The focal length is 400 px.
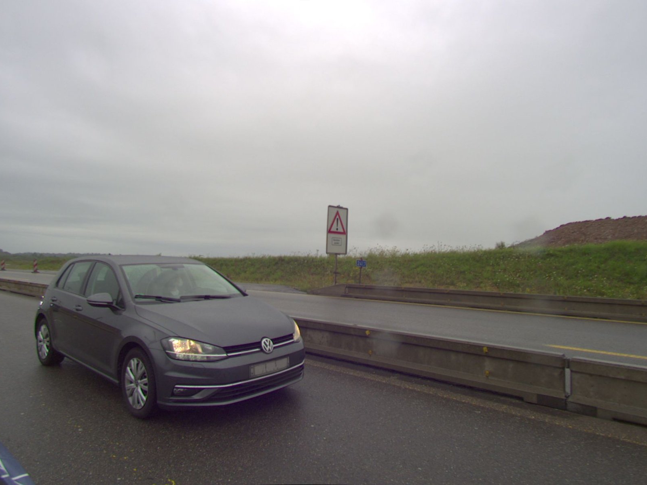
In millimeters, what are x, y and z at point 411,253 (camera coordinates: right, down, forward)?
(5191, 649, 24250)

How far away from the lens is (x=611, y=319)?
948 cm

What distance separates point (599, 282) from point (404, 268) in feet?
30.0

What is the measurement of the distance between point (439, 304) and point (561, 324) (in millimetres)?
3168

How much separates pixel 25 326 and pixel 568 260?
1928 cm

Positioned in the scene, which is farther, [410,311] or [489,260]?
[489,260]

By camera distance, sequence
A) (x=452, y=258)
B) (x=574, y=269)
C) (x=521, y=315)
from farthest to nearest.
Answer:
1. (x=452, y=258)
2. (x=574, y=269)
3. (x=521, y=315)

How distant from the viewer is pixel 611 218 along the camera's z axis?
29.5 metres

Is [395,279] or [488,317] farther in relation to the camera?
[395,279]

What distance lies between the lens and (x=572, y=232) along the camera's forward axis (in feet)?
93.7

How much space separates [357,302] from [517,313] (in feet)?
16.7

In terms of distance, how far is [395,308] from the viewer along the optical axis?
11.4 metres

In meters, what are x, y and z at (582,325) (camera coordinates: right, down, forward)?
(6.27, 1.94, 10.03)

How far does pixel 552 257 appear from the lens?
18.6 metres

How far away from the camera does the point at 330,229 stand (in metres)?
17.0

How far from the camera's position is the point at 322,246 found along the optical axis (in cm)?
1717

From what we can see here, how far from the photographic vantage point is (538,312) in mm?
10662

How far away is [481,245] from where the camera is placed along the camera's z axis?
864 inches

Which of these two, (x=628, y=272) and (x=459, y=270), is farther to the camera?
(x=459, y=270)

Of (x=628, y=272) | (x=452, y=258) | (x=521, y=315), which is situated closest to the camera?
(x=521, y=315)

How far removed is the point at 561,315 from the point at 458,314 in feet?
8.04

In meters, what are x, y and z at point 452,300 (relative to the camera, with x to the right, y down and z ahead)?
(3.82, 1.68, 12.12)

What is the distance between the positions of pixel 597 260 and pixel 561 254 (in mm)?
1405
